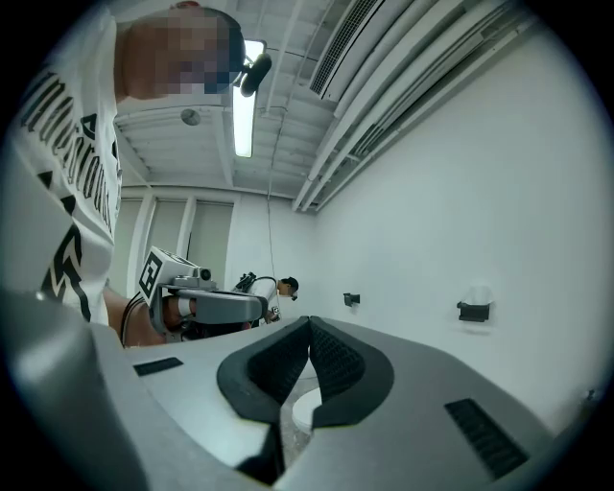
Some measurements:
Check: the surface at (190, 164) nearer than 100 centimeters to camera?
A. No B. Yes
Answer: A
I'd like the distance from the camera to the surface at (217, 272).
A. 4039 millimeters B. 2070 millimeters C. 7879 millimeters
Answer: B
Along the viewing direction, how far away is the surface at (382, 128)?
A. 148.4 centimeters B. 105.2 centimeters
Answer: B
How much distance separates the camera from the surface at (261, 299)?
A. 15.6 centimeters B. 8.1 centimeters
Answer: A
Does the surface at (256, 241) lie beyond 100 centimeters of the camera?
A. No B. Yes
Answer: B
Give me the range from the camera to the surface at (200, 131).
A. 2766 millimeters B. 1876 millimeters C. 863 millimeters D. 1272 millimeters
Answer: D
